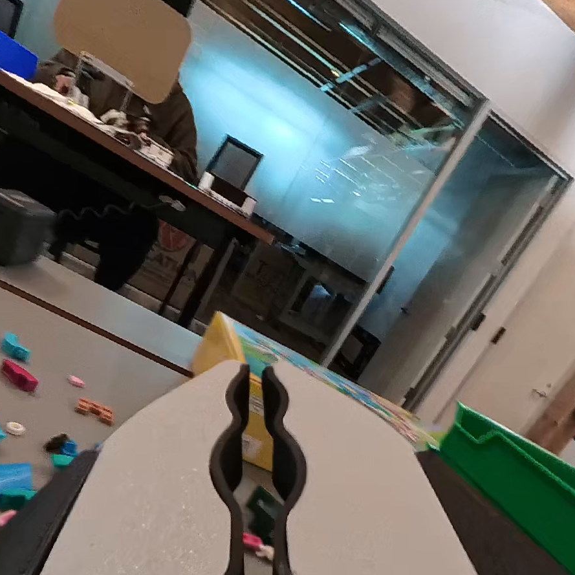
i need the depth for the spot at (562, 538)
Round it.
about 19 cm

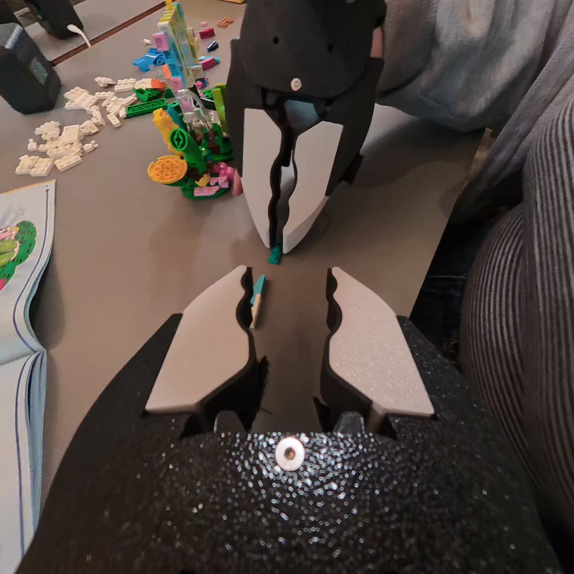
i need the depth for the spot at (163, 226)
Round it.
about 22 cm

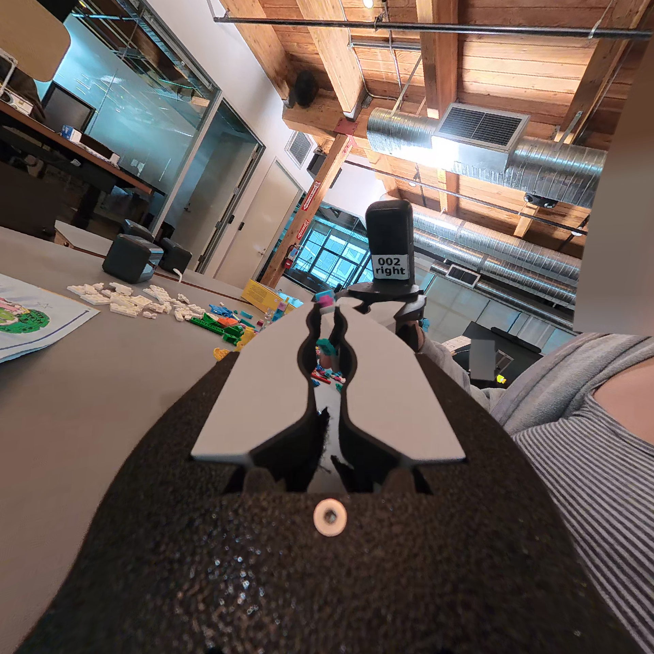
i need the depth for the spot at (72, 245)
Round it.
about 43 cm

